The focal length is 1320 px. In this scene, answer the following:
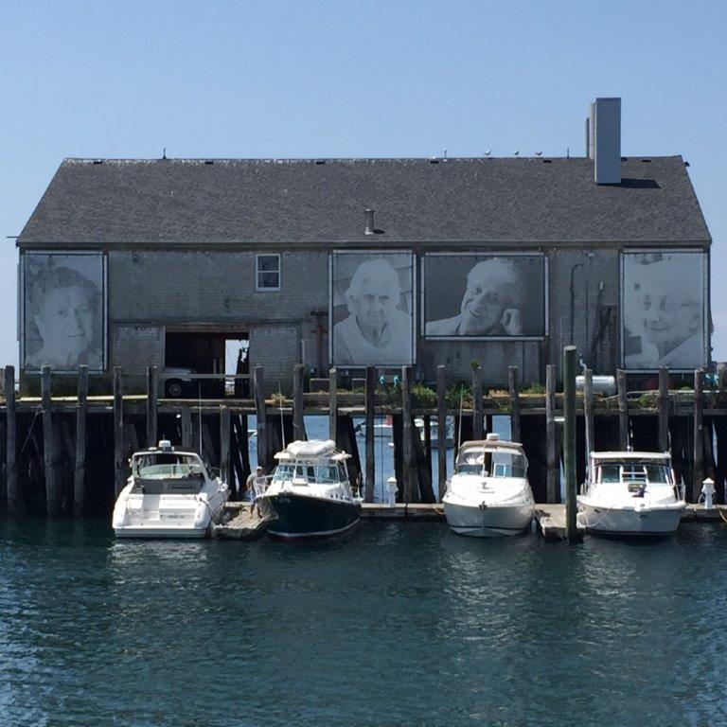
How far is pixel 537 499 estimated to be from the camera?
43688 mm

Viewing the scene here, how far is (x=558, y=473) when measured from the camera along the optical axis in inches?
1638

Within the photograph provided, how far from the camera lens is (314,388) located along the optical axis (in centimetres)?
4484

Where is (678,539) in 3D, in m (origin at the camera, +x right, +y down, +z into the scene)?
(8.80, 4.91, 36.94)

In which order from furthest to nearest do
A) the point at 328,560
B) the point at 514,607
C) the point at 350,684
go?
the point at 328,560
the point at 514,607
the point at 350,684

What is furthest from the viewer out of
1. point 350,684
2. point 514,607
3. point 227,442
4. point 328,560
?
point 227,442

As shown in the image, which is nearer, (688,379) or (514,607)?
(514,607)

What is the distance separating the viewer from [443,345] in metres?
46.4

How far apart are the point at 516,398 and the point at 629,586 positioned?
1070 cm

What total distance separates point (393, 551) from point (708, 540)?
888 centimetres

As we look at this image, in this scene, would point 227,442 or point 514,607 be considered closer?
point 514,607

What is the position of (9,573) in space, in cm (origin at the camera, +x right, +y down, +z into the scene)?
(-884, 524, 3303)

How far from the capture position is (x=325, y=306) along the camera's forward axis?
1831 inches

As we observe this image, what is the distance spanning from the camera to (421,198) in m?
49.2

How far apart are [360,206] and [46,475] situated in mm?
15165

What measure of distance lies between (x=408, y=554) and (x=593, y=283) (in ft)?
50.0

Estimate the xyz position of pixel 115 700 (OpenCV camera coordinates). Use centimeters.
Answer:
(-423, 576, 2255)

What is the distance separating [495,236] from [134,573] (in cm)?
1971

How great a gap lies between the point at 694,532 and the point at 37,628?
19440 mm

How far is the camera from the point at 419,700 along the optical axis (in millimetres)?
22562

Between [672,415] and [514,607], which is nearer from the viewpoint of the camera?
[514,607]

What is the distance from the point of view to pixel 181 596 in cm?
3000

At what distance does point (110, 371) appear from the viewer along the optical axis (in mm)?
46594
